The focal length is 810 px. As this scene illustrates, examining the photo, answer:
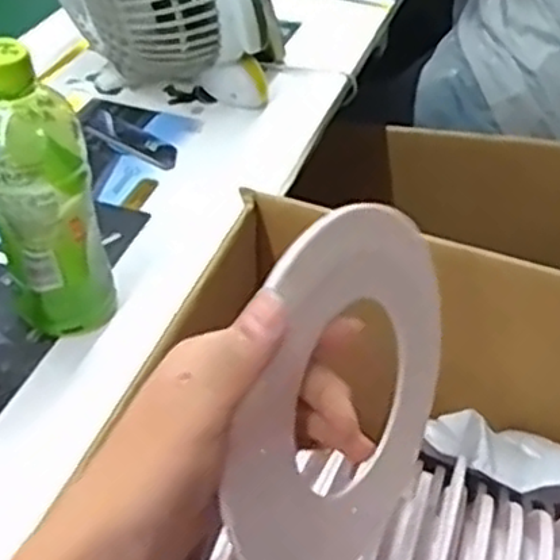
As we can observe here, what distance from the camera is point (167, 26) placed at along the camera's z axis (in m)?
0.73

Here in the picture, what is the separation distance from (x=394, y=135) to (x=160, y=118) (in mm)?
341

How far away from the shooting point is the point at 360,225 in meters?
0.40

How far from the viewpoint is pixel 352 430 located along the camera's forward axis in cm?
37.5

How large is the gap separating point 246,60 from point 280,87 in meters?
0.06

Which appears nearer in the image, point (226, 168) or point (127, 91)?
point (226, 168)

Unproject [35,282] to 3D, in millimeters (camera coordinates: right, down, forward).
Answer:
(-155, 0, 569)

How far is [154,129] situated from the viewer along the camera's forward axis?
0.79 m

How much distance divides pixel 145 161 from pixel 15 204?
243 mm

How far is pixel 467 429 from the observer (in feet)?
1.89

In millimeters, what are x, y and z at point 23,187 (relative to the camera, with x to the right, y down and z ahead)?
(-147, -55, 510)

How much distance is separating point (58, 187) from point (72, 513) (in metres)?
0.24

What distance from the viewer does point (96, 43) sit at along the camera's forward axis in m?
0.78

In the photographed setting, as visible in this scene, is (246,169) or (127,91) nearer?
(246,169)

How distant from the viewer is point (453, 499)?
55.3 centimetres

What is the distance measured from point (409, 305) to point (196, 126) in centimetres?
41.8

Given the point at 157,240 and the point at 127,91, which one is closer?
the point at 157,240

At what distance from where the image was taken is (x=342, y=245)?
0.39 metres

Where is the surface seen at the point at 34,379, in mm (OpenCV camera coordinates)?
(-160, 66, 586)

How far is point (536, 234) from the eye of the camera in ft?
3.56

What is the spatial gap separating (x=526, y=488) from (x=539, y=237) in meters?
0.58
